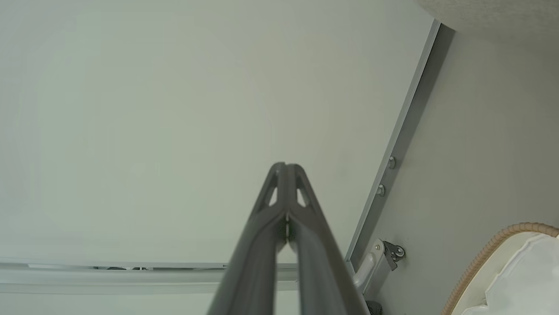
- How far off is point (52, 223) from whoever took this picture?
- ~73 cm.
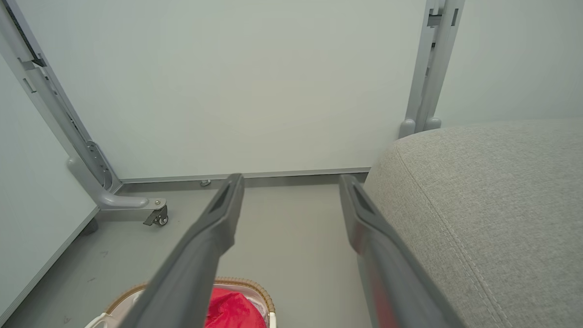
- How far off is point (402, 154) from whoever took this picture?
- ~38 cm.
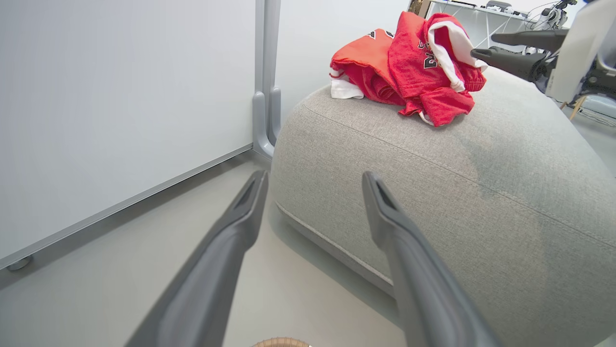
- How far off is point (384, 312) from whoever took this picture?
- ~45 cm.
